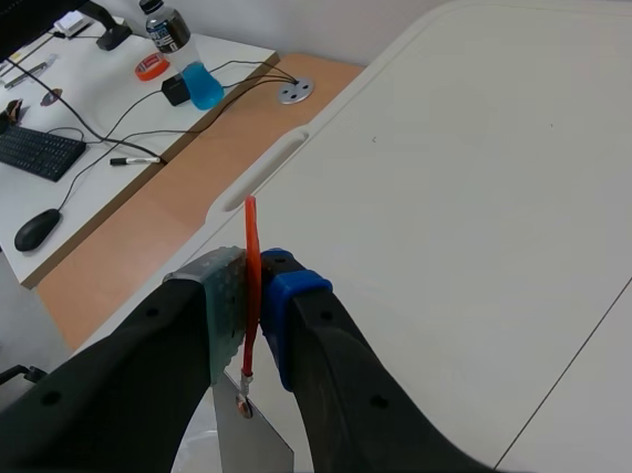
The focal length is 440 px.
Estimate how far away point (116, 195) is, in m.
0.831
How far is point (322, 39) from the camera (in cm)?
81.6
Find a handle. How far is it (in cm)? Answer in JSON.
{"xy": [291, 140], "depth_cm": 40.6}
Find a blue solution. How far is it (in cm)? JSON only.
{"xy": [205, 88], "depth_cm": 87.3}
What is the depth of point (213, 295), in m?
0.105
